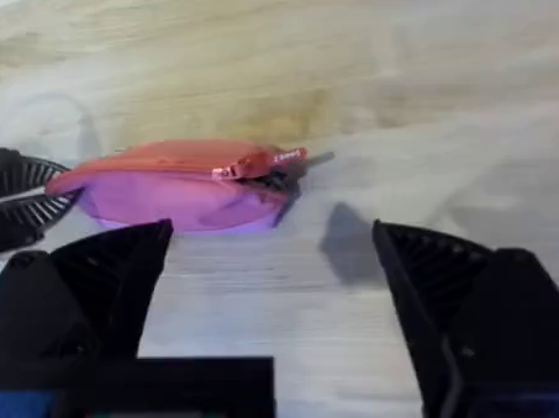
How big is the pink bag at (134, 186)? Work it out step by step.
Physical size ~ 22.2 cm
Edge pixels: (47, 186), (296, 186)
Apparent size = 296 - 47 = 249 px
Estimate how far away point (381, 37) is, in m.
0.40
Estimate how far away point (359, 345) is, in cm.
38.0
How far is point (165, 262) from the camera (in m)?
0.46
